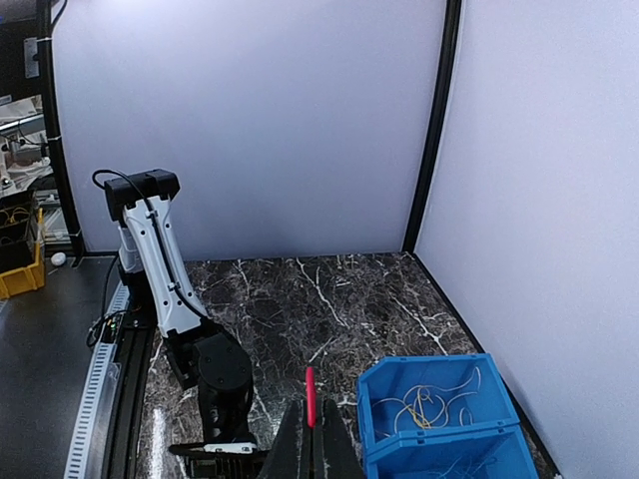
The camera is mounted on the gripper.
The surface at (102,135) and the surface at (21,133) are 347 mm apart.
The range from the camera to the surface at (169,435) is 475 mm.
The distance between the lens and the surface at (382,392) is 562 mm.
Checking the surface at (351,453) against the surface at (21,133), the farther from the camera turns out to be the surface at (21,133).
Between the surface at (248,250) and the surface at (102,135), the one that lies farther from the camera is the surface at (248,250).
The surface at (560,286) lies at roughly 500 mm from the camera.
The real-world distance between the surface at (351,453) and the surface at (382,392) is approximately 559 mm.
